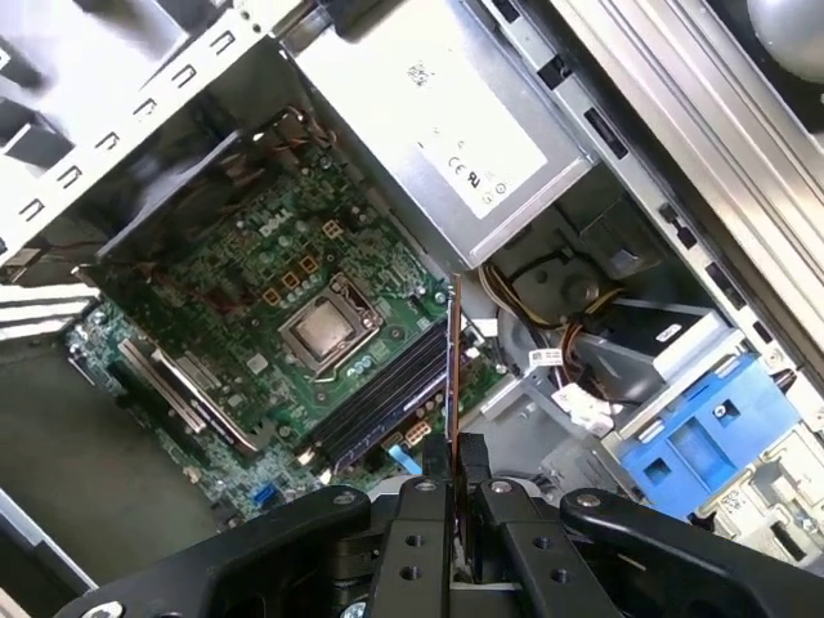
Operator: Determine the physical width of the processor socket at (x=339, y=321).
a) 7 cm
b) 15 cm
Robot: a) 7 cm
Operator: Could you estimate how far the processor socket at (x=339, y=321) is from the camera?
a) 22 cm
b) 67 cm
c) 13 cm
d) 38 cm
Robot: d) 38 cm
